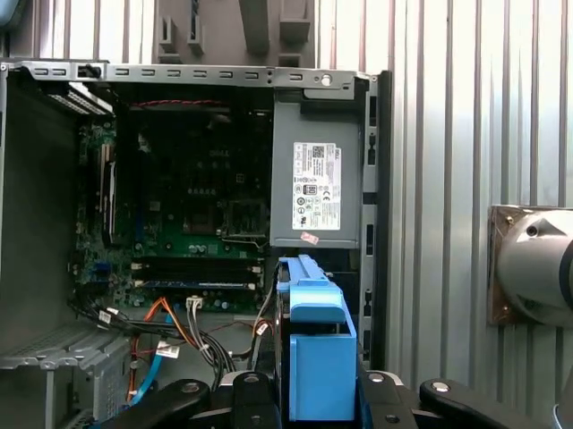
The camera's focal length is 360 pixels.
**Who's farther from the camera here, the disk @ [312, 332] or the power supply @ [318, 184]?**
the power supply

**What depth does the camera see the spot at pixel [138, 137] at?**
44.9 centimeters

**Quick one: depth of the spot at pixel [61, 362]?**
31.1 centimeters

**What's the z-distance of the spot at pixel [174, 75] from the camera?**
30.1 centimeters

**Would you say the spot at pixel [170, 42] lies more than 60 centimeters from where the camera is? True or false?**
false

